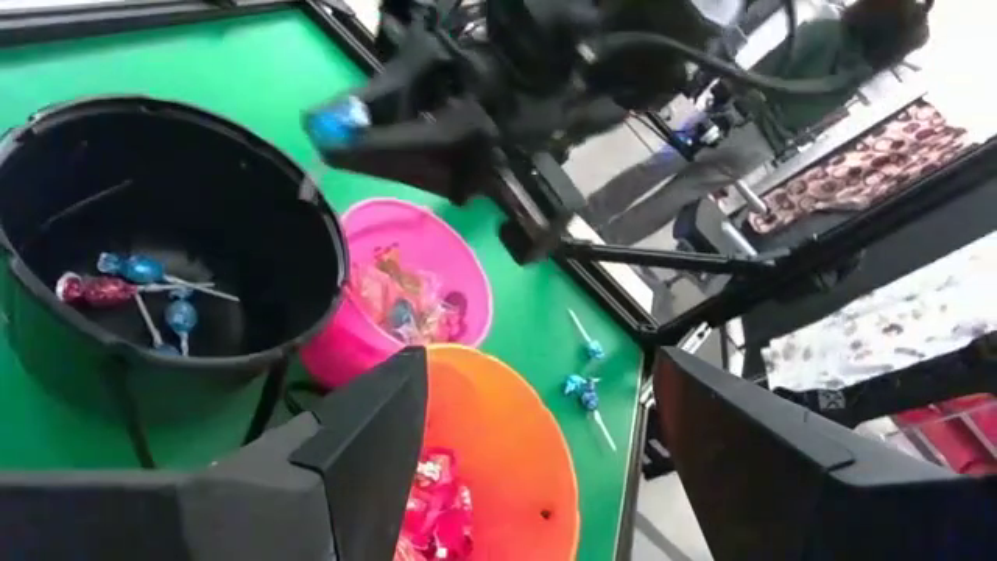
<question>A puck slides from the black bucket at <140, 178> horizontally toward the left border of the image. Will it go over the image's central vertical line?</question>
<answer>no</answer>
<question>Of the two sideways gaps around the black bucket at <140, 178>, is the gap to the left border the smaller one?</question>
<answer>yes</answer>
